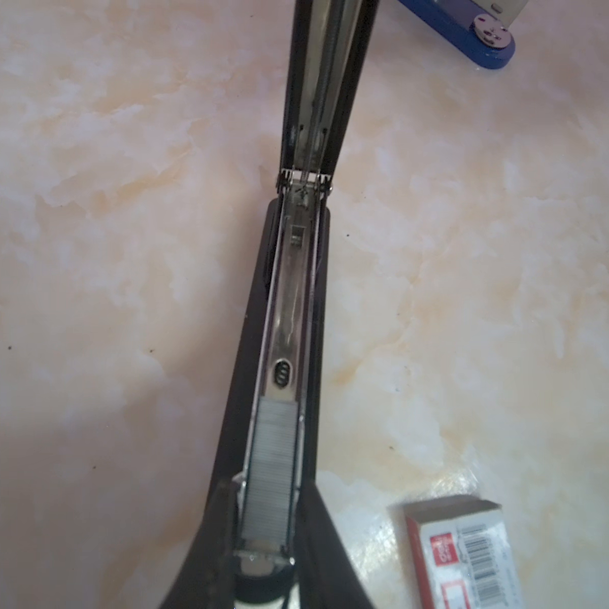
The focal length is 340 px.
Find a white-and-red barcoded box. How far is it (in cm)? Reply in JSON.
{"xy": [463, 558], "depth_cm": 13.6}
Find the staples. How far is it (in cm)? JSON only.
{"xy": [271, 474], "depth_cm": 7.8}
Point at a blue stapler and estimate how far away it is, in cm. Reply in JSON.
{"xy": [470, 32], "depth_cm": 23.2}
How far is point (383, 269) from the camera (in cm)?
18.0
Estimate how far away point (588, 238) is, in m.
0.207
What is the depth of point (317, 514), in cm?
7.1
